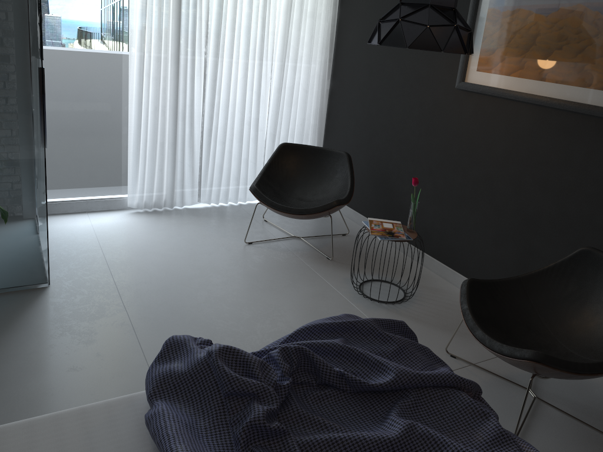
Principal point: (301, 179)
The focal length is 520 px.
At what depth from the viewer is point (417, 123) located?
391 centimetres

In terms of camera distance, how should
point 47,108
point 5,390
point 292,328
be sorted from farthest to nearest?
point 47,108 → point 292,328 → point 5,390

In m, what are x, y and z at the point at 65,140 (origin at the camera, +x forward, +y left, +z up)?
(4.07, 1.85, 0.31)

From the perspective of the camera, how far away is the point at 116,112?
419cm

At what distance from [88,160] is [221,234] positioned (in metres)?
1.24

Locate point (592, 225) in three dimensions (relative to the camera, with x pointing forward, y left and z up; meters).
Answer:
(2.76, -1.54, -0.24)

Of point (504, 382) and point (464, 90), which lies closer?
point (504, 382)

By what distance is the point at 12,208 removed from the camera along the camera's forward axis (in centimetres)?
286

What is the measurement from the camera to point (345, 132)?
187 inches

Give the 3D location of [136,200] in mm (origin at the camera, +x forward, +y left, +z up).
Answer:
(4365, 1381, -175)

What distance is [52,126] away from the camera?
400cm

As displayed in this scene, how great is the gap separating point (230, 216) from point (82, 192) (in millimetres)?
1222

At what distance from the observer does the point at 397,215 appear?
4.16 meters

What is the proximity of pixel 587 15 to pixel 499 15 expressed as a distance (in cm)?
58

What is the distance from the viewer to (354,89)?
4.59 meters

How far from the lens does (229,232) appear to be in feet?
13.6

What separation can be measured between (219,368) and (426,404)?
63 centimetres

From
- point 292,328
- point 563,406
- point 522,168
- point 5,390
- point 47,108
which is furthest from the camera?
point 47,108

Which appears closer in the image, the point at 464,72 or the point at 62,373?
the point at 62,373

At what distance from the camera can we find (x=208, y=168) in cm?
458

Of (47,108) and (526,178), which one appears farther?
(47,108)

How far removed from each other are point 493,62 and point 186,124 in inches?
97.4

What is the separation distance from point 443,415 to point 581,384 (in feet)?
5.20
